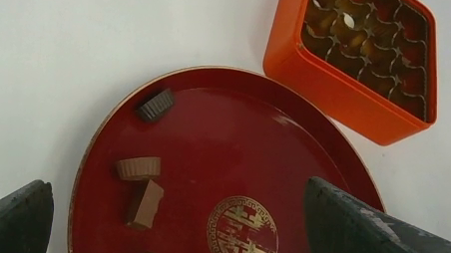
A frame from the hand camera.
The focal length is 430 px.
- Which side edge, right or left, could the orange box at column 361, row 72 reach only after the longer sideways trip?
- left
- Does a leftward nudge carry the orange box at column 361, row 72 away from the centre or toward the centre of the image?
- toward the centre
